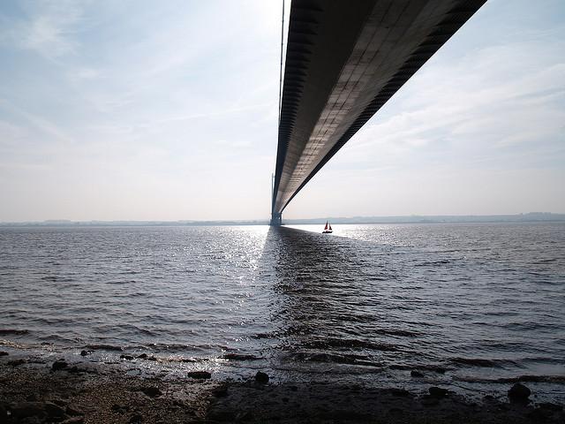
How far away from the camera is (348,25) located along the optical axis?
13328 millimetres

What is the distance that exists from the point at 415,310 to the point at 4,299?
1820cm

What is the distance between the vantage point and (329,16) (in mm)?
13312

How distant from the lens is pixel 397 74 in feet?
65.5

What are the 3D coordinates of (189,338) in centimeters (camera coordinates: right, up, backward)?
(-275, -375, -1002)

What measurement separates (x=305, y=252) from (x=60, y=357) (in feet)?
112

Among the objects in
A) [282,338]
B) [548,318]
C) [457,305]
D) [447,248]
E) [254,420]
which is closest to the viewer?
[254,420]

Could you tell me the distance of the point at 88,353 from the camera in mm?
8906

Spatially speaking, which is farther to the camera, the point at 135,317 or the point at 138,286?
the point at 138,286

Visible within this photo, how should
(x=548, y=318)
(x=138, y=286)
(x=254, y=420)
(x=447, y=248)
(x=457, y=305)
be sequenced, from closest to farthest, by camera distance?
(x=254, y=420), (x=548, y=318), (x=457, y=305), (x=138, y=286), (x=447, y=248)

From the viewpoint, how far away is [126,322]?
38.7ft

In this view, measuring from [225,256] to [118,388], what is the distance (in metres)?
31.7

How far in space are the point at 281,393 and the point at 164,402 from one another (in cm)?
214

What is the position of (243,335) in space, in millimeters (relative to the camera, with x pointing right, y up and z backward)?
(-1190, -3729, -10266)

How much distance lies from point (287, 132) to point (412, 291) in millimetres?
20339

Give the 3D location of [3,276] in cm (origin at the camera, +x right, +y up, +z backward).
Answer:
(-1896, -436, -2308)

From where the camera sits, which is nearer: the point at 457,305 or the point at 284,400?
the point at 284,400

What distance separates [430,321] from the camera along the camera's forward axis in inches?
464

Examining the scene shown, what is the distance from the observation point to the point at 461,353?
343 inches

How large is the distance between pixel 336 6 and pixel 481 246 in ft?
150

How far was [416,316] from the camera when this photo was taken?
40.5 ft

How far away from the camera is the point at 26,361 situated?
326 inches

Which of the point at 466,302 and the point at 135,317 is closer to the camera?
the point at 135,317
